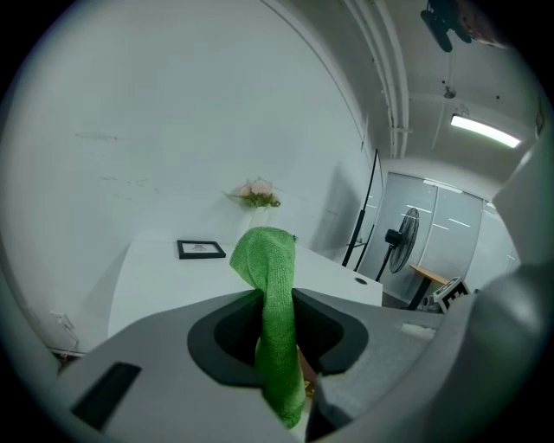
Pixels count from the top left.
The depth at point column 364, row 123 is 139.5 centimetres.
Point column 206, row 172 lies at roughly 41.6 centimetres from the camera.
The real-world distance between point column 364, row 123 and point column 335, row 194 is approximately 137.8 centimetres.
